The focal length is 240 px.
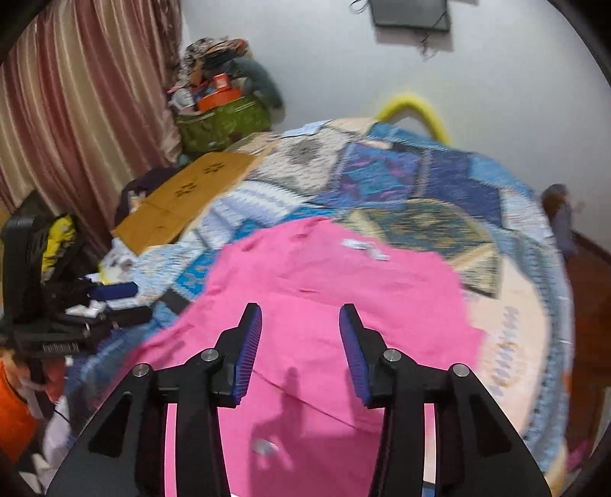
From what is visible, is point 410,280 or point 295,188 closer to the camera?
point 410,280

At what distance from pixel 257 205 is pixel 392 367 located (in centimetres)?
50.5

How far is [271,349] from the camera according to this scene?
8.42 inches

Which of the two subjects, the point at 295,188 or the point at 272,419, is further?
the point at 295,188

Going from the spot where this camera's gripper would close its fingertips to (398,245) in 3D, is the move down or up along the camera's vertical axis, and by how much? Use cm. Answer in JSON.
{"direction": "up", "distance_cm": 4.8}

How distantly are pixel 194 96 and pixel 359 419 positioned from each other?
1959 millimetres

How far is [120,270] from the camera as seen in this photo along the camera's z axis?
630mm

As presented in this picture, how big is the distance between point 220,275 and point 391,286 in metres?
0.203

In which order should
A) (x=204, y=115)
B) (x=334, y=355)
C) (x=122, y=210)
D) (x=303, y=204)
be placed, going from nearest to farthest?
1. (x=334, y=355)
2. (x=303, y=204)
3. (x=122, y=210)
4. (x=204, y=115)

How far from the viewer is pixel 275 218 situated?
1.717ft

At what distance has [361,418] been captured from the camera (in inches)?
6.56

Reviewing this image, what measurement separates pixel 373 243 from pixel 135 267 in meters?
0.444

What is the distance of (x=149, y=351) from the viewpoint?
21.1 cm

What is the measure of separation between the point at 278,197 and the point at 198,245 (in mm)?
213

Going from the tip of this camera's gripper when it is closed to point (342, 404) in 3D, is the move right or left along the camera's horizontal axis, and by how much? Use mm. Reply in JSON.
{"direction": "right", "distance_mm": 38}

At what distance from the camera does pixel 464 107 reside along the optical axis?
0.836 meters

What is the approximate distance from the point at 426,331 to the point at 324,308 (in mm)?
111

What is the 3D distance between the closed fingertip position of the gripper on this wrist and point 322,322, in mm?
112

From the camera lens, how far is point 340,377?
0.195 meters

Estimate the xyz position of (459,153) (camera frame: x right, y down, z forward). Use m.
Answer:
(0.428, -0.265, 0.478)

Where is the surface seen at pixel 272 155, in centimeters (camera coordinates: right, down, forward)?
(-7.7, -28.4, 63.9)

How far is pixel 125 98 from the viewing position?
1027mm

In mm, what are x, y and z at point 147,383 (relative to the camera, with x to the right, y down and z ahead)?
(-46, 40, 53)

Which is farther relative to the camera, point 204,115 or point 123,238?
point 204,115

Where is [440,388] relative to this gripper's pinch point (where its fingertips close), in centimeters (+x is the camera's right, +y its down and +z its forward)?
(4.4, 0.7, -7.3)

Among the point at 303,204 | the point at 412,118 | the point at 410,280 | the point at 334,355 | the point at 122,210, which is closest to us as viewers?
the point at 334,355

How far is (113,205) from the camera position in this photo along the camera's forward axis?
1205 mm
